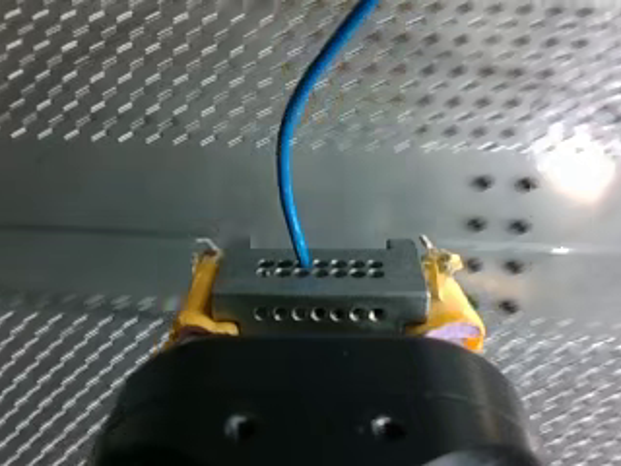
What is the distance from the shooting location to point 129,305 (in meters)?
0.479

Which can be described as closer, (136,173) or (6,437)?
(136,173)

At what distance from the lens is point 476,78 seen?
1.390 ft

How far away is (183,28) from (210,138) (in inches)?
3.17

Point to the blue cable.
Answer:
(284,150)

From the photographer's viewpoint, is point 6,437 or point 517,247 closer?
point 517,247

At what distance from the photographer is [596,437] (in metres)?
0.469

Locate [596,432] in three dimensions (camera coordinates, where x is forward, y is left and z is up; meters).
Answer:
(0.468, -0.233, -0.162)

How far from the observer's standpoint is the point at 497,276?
45.0cm

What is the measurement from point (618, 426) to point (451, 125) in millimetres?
279

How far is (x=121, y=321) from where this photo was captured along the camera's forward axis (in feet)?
1.581

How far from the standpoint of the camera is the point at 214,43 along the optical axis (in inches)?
17.07

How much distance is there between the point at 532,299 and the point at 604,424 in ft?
0.400

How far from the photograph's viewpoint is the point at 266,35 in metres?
0.430

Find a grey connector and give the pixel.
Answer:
[317, 296]

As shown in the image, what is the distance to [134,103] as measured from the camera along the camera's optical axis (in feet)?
1.468

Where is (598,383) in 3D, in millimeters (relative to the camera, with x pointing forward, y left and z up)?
(460, -230, -120)

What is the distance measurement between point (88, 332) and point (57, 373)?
0.154ft
